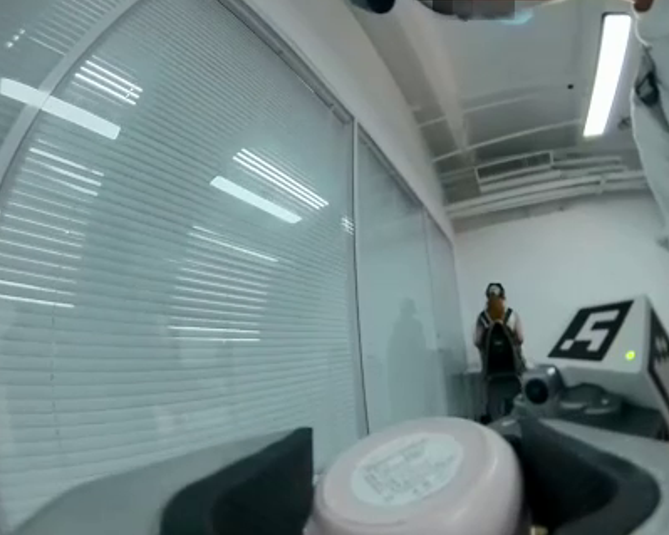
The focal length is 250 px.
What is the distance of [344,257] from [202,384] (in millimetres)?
713

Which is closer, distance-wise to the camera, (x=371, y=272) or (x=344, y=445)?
(x=344, y=445)

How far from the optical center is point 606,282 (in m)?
1.933

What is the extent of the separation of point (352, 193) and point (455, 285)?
6.918 ft

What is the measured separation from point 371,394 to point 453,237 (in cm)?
286.4

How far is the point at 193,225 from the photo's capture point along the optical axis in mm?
618

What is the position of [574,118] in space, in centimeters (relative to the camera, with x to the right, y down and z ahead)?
(255.8, -190.7, 189.8)

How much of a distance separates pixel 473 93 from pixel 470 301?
2.373 m

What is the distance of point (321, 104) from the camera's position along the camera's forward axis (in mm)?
1213

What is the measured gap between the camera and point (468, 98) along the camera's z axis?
210.9 cm

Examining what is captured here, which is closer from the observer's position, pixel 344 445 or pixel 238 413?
pixel 238 413

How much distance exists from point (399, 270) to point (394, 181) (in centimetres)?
71.5

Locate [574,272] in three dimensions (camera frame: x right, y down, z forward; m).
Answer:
(2.885, -0.038, 2.207)

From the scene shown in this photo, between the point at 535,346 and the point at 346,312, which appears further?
the point at 535,346

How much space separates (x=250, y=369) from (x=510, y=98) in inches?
122.66

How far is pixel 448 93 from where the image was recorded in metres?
2.018

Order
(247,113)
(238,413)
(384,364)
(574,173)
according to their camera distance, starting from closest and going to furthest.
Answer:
(238,413) → (247,113) → (384,364) → (574,173)

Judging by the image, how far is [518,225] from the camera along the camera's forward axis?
278.0 cm

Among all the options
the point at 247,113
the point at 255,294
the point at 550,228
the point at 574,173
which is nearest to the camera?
the point at 255,294

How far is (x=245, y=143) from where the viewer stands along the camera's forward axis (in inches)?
31.34

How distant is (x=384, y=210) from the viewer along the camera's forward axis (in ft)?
5.024

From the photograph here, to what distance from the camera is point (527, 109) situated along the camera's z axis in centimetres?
203.6

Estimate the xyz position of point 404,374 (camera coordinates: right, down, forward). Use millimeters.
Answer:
(363, 584, 1253)
